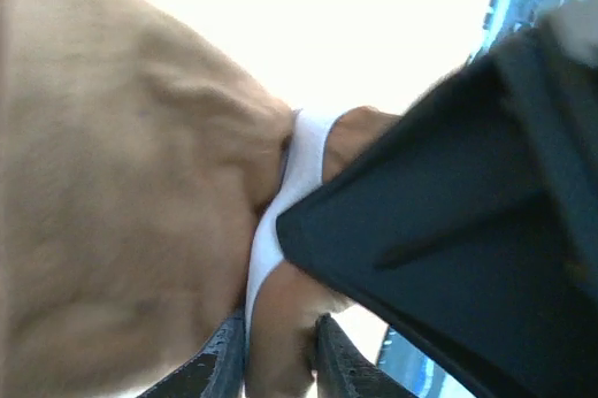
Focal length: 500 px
lateral gap to the brown cloth at <31, 276>:
2.1 in to the left
range to the brown cloth at <31, 276>:
4.2 in
